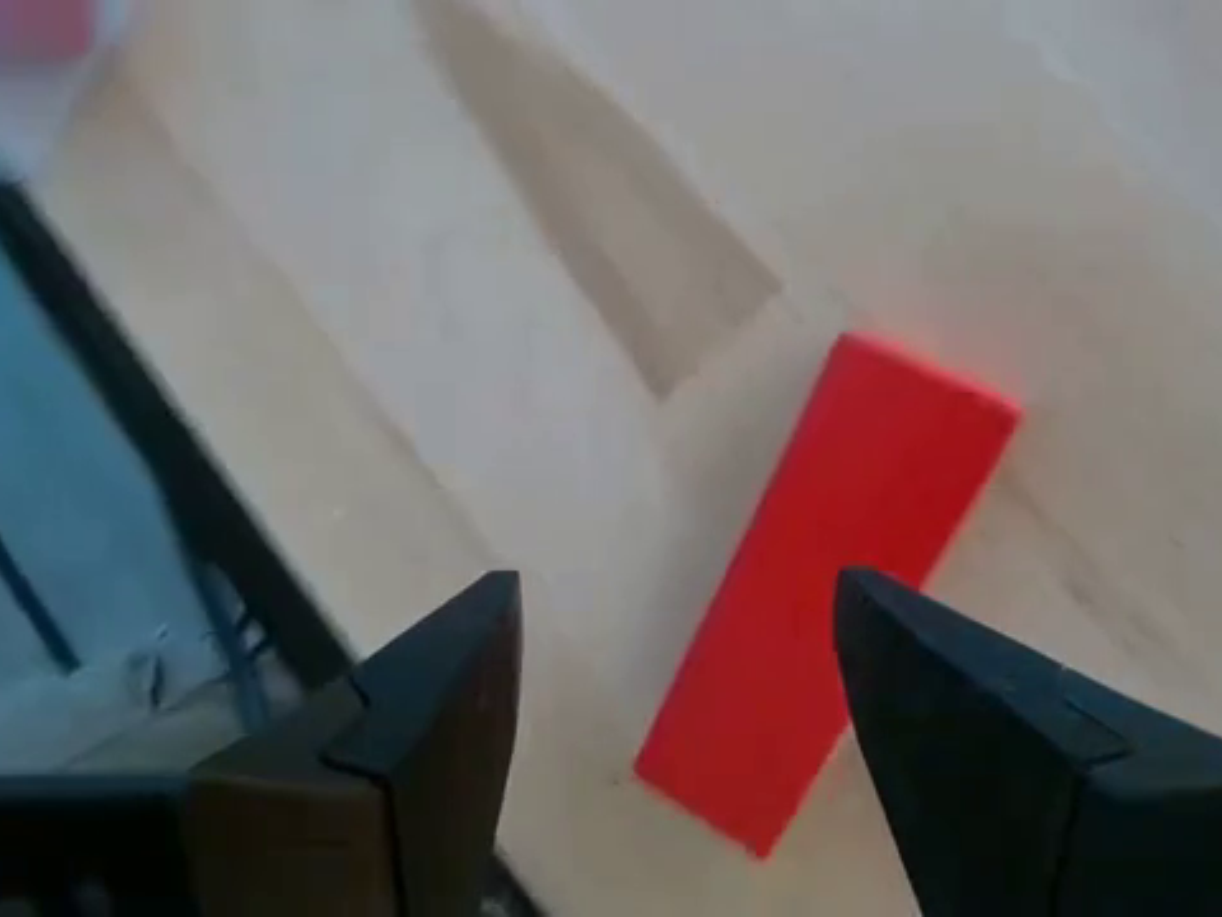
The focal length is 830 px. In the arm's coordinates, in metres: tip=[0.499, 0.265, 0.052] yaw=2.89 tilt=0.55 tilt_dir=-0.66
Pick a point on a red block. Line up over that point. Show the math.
Red block: at (902, 434)
Where the gripper would land: (767, 547)
Error right in the picture ≈ 0.020 m
Error up in the picture ≈ 0.020 m
Picture right, in the arm's axes = (cos(yaw), sin(yaw)) = (cos(2.89), sin(2.89)) = (-0.969, 0.249)
Picture up, in the arm's axes = (-sin(yaw), cos(yaw)) = (-0.249, -0.969)
Move = error right * picture right + error up * picture up = 0.020 * (-0.969, 0.249) + 0.020 * (-0.249, -0.969) = (-0.024, -0.014) m
Goal = tip + move = (0.499, 0.265) + (-0.024, -0.014) = (0.475, 0.251) m
Length of the move = sqrt((-0.024)^2 + (-0.014)^2) = 0.028 m
Already lined up (within 0.02 m)? 0.028 >= 0.02, so no
